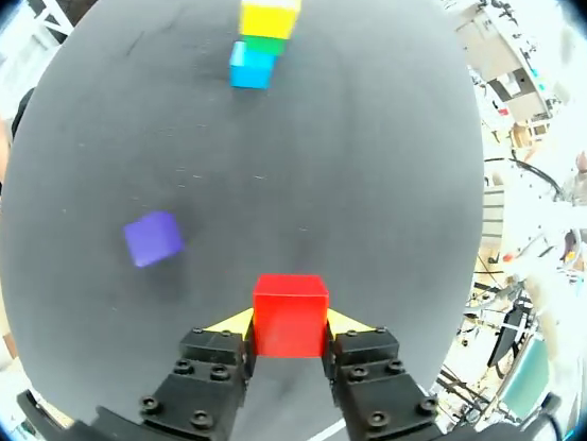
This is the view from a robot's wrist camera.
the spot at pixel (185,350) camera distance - 0.066 meters
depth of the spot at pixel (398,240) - 0.202 meters
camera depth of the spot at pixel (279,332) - 0.090 meters
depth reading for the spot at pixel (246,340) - 0.081 meters
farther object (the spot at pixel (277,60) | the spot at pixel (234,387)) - the spot at pixel (277,60)
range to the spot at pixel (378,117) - 0.198 meters
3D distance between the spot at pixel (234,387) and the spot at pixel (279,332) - 0.037 meters
